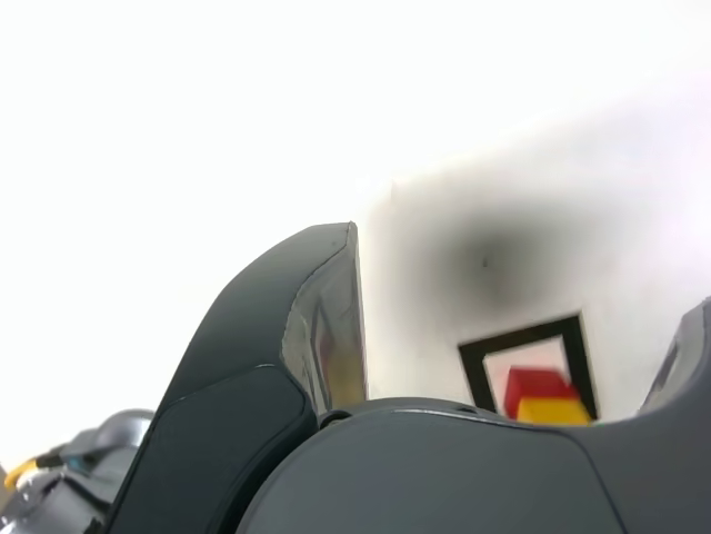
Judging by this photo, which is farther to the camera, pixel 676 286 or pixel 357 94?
pixel 676 286

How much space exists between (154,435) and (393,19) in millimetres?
282

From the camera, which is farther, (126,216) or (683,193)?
(126,216)

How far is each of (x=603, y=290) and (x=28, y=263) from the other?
0.46 metres

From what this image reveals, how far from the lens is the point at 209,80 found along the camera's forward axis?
0.29 meters

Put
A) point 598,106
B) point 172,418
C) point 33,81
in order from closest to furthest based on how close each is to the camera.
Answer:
point 172,418 → point 598,106 → point 33,81

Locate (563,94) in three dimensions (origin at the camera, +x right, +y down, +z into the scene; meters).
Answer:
(0.138, -0.113, 0.280)

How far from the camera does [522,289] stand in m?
0.33

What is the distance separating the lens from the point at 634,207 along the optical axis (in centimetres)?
30.1

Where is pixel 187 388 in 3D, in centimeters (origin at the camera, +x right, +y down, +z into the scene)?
(-2.8, 2.0, 7.3)

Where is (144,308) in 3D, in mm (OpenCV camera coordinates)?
(-172, 34, 359)

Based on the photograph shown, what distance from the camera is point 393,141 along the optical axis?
0.30 meters

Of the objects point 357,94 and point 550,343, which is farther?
point 550,343

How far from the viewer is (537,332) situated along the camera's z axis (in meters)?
0.34

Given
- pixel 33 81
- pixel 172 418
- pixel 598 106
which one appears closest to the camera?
pixel 172 418

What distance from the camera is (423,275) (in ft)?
1.08

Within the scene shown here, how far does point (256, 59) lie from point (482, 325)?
254mm

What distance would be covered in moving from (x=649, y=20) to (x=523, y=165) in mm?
108

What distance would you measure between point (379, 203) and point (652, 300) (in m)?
0.22

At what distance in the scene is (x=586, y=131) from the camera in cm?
28.7

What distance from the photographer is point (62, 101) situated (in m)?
0.31

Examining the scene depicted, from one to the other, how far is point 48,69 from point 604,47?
0.37 m

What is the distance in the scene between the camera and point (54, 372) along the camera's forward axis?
0.39 m
